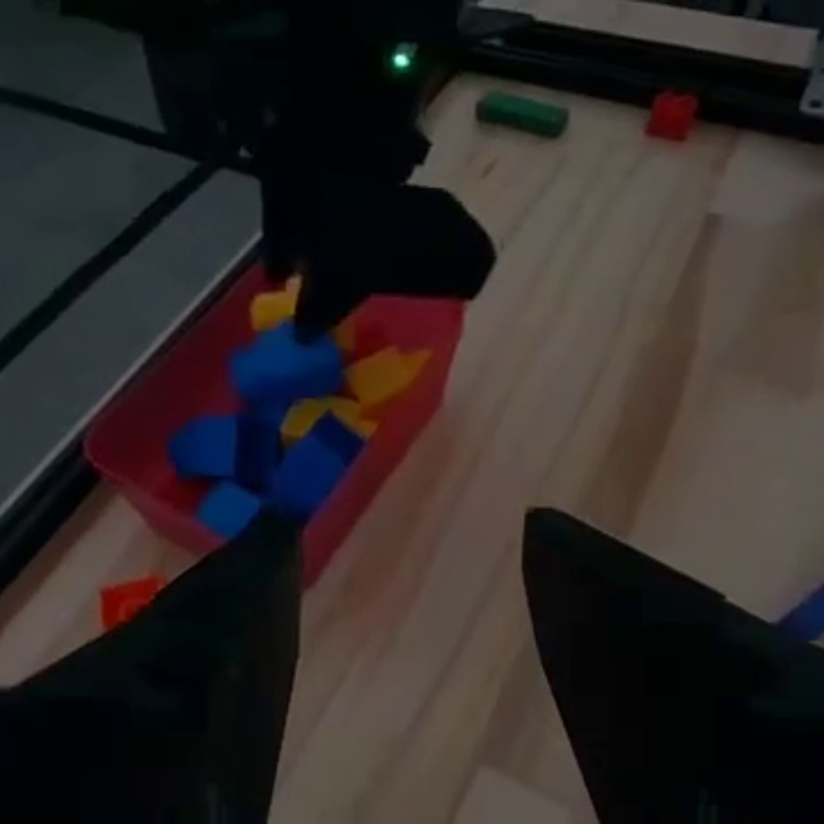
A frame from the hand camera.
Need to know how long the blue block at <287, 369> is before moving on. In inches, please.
around 2.3 in

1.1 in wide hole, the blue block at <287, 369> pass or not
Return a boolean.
false

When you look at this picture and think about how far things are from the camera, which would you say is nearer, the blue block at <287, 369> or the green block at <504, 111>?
the blue block

